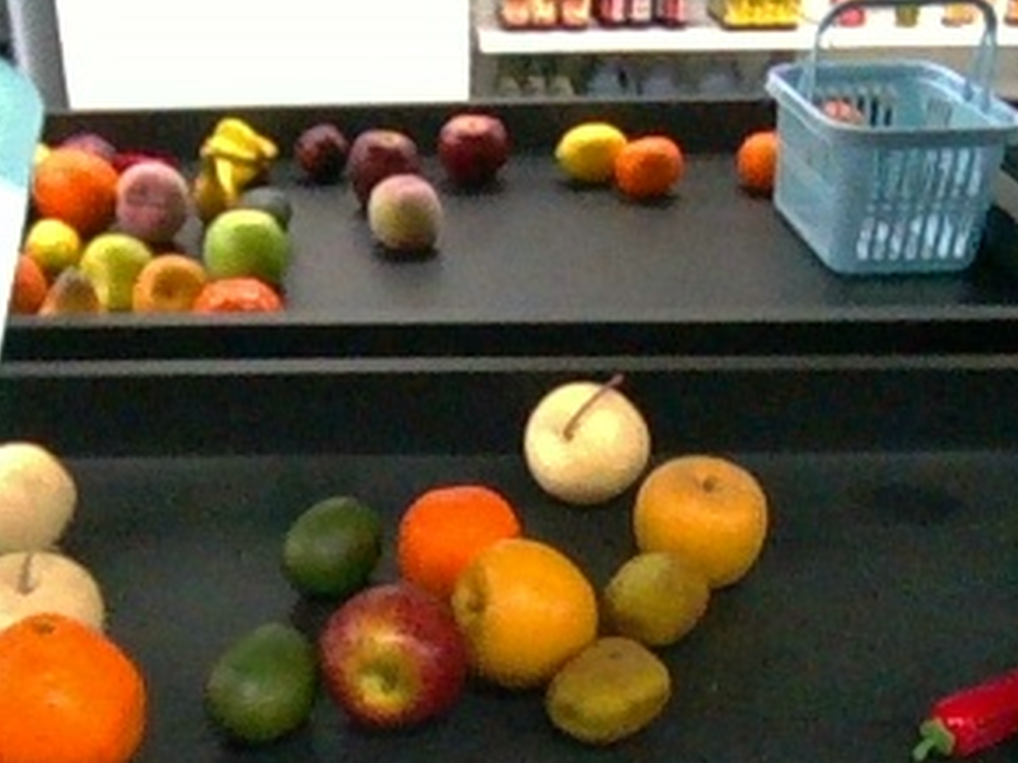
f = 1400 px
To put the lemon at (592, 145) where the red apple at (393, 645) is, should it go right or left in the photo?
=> Left.
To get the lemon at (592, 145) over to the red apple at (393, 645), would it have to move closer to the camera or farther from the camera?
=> Closer.
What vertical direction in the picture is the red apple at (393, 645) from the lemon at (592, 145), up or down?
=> Down.
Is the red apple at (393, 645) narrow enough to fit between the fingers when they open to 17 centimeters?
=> Yes.
